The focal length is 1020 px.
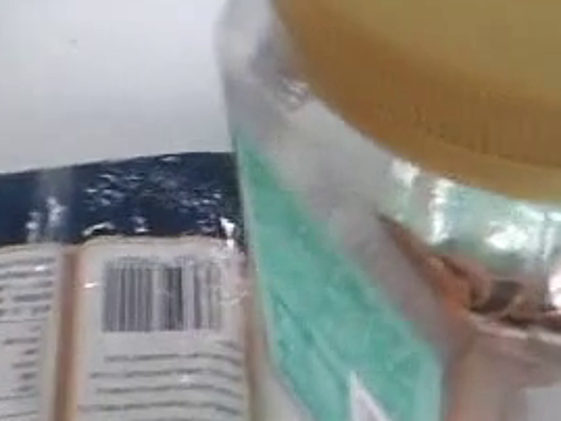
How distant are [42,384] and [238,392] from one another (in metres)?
0.048

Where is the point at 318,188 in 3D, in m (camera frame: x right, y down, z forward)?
(0.006, -0.004, 0.164)

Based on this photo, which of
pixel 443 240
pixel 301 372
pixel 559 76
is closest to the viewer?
pixel 559 76

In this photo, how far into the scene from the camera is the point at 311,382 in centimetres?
23.8

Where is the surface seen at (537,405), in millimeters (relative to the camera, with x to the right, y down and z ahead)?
(38, 29, 160)

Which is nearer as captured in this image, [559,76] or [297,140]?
[559,76]

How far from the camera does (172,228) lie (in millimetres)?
280

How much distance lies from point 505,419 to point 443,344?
20mm

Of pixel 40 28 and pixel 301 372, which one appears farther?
pixel 40 28

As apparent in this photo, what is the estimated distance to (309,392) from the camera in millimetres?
247

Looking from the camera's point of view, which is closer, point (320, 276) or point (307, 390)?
point (320, 276)

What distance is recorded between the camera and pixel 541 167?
126mm

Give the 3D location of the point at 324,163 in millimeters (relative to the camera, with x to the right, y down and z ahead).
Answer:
(7, -7, 159)

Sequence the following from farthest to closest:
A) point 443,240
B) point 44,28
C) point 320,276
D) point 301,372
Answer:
1. point 44,28
2. point 301,372
3. point 320,276
4. point 443,240

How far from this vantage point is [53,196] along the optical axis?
0.286 meters

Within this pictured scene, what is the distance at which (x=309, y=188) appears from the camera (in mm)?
166

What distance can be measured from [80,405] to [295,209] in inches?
3.82

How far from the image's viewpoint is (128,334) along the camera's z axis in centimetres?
25.8

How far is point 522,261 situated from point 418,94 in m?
0.030

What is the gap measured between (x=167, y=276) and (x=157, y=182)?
33 millimetres

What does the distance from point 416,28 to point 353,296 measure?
6.0 centimetres

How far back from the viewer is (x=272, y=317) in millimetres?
245

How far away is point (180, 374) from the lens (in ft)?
0.828
